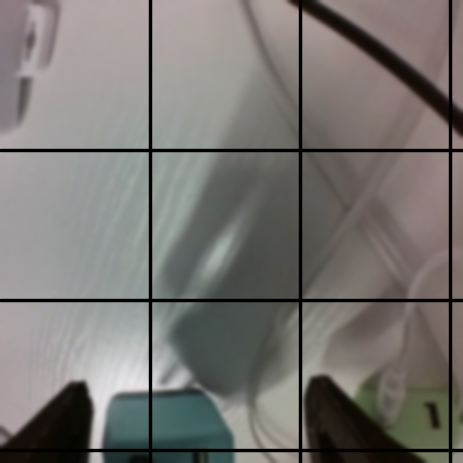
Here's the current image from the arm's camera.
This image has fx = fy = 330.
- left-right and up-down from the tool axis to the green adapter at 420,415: 74 mm to the right, 3 mm down
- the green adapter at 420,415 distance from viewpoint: 82 mm
